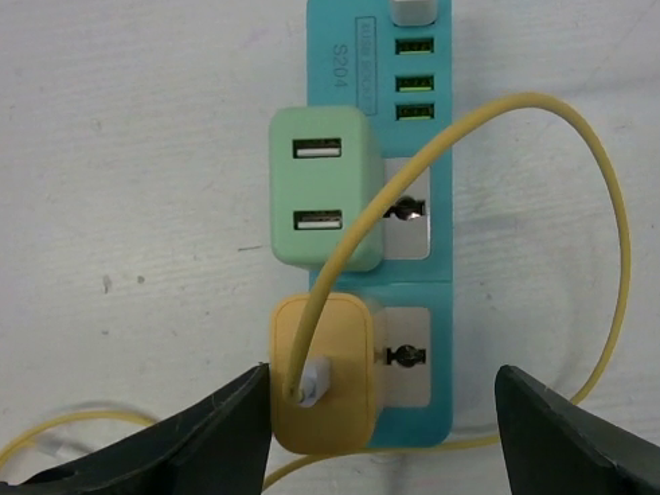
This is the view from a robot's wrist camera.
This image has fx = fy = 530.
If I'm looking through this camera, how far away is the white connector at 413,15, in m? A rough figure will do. Depth: 0.16 m.
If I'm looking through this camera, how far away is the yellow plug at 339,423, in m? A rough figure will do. Depth: 0.13 m.
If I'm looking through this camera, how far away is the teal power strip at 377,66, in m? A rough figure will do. Depth: 0.17 m.
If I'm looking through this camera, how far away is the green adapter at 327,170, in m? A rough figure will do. Depth: 0.14 m.
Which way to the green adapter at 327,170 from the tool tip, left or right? Should be left.
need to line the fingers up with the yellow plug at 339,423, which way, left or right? Should be left.
